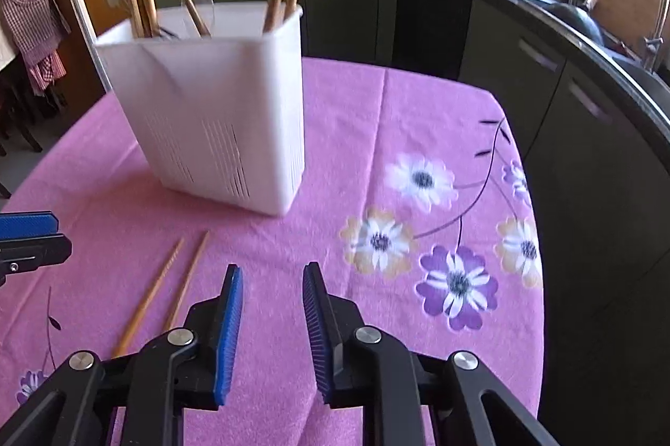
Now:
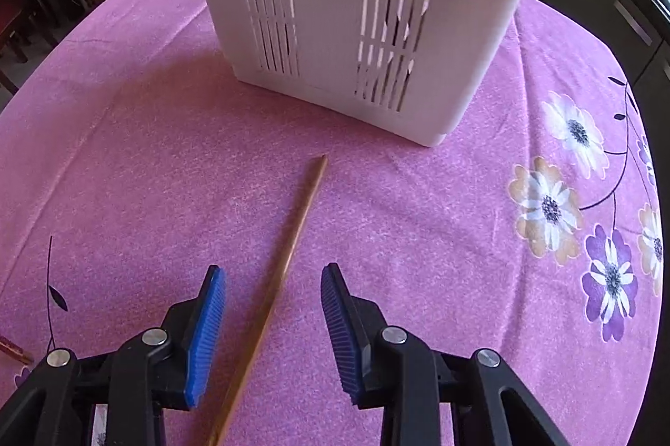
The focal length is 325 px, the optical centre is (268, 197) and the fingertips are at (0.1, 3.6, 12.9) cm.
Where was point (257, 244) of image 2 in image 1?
[171, 282]
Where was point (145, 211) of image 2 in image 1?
[110, 267]
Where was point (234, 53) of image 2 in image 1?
[158, 171]
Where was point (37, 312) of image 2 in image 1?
[40, 335]
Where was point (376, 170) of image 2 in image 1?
[242, 234]
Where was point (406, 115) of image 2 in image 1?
[254, 199]
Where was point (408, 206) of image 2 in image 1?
[261, 254]
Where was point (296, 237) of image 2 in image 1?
[192, 277]
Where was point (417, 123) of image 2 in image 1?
[262, 203]
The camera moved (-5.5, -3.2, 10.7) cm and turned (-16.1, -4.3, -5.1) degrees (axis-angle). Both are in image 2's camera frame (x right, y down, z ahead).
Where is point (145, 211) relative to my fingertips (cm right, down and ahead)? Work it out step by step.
Match in image 1: (110, 267)
Lens distortion: too large to triangulate
Depth by eye ≈ 16.5 cm
Right of the camera ≈ -6.6 cm
Down from the camera ≈ 0.7 cm
Offset = (right, down, depth) - fingertips = (-6.6, 0.7, 16.5) - (0.1, 3.6, 12.9) = (-6.7, -2.9, 3.6) cm
Between the fingers? no
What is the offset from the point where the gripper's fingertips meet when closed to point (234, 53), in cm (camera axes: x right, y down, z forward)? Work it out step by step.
Match in image 1: (158, 171)
Lens distortion: too large to triangulate
Depth by eye ≈ 17.0 cm
Right of the camera ≈ -1.9 cm
Down from the camera ≈ -8.1 cm
Offset = (right, down, depth) - fingertips = (-1.9, -8.1, 17.0) - (0.1, 3.6, 12.9) = (-2.0, -11.7, 4.1) cm
Between the fingers? no
